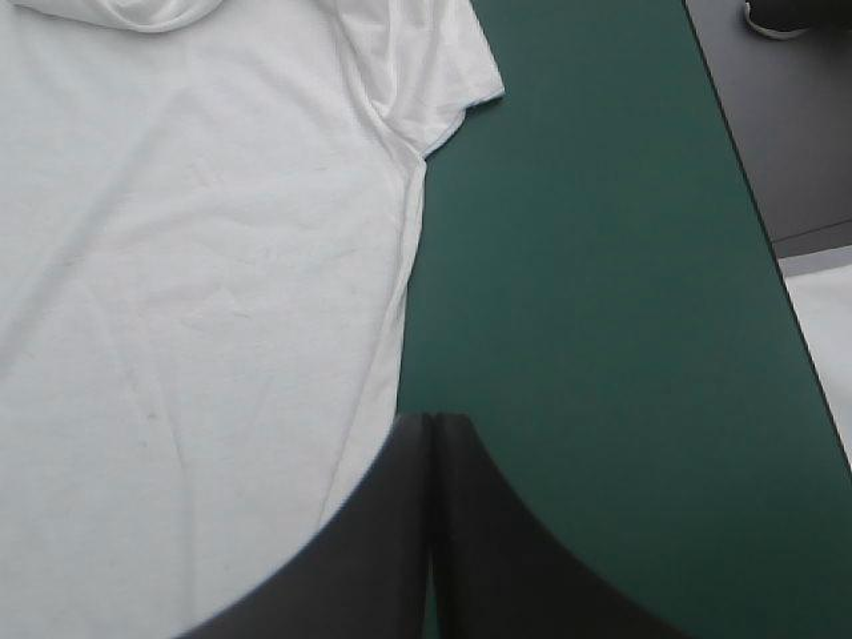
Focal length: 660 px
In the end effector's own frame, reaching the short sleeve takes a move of 0 centimeters to the left, 6 centimeters up and 31 centimeters forward.
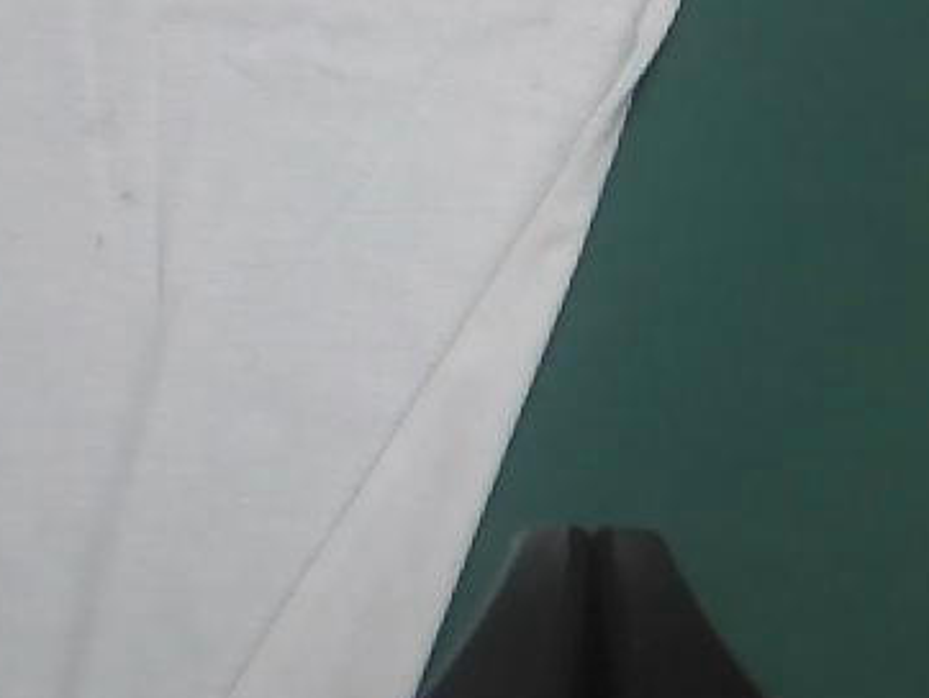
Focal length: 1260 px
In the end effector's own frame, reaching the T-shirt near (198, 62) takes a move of 11 centimeters to the left, 0 centimeters up and 28 centimeters forward.
